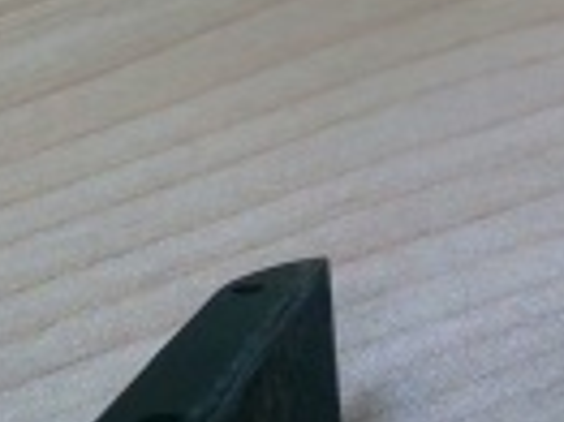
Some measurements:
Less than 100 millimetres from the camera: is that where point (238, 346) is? Yes
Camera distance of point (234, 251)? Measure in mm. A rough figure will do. 124 millimetres
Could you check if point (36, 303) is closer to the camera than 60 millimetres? No
